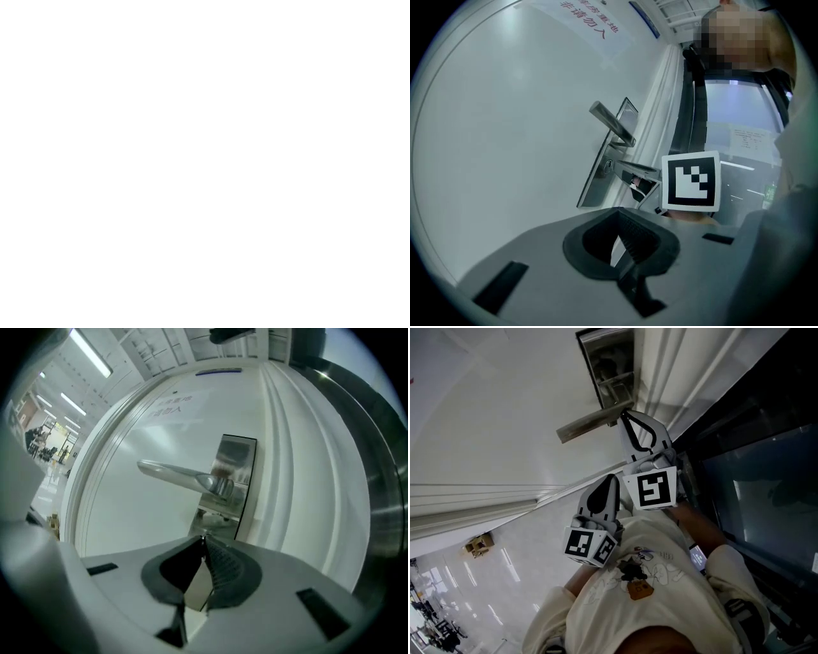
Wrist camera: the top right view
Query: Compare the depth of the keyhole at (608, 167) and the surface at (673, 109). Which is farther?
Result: surface at (673, 109)
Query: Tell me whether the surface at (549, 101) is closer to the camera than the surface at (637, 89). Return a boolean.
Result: true
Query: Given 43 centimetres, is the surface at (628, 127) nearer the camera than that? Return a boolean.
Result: true
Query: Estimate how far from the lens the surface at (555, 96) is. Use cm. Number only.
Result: 14
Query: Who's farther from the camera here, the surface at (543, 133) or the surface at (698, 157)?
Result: surface at (543, 133)
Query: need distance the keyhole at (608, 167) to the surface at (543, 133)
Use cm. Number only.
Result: 17
